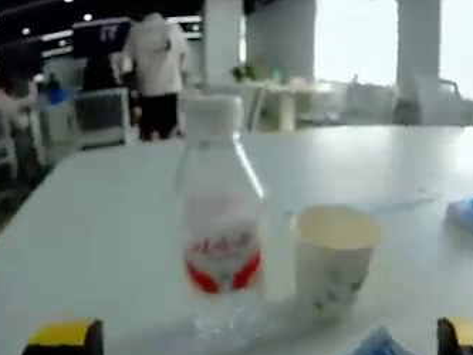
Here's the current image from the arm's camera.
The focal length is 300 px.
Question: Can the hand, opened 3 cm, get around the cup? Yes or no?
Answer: no

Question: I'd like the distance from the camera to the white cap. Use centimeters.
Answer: 15.2 cm

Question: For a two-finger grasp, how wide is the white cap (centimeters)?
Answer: 2.1 cm

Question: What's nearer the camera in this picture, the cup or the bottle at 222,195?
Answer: the bottle

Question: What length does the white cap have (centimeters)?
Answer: 3.1 cm

